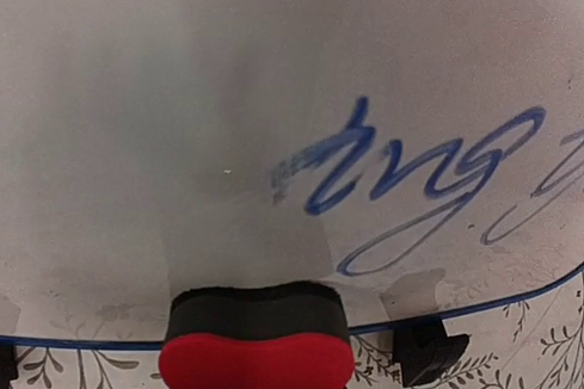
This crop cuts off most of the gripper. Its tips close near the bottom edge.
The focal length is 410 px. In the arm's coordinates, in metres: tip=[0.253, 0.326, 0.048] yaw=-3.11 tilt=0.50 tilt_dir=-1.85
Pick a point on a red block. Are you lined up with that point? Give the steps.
Red block: pixel (257, 363)
Going straight down, the gripper lands at: (258, 377)
Gap right in the picture ≈ -0.004 m
Gap up in the picture ≈ 0.016 m
Picture right, in the arm's axes = (cos(yaw), sin(yaw)) = (cos(-3.11), sin(-3.11)) = (-1.000, -0.032)
Picture up, in the arm's axes = (-sin(yaw), cos(yaw)) = (0.032, -1.000)
Move = gap right · picture right + gap up · picture up = -0.004 · (-1.000, -0.032) + 0.016 · (0.032, -1.000) = (0.005, -0.016) m
New position = tip + move = (0.253, 0.326) + (0.005, -0.016) = (0.258, 0.310) m
Distance to move = √(0.005² + (-0.016)²) = 0.017 m
Lined up (within 0.02 m)? 0.017 < 0.02, so yes
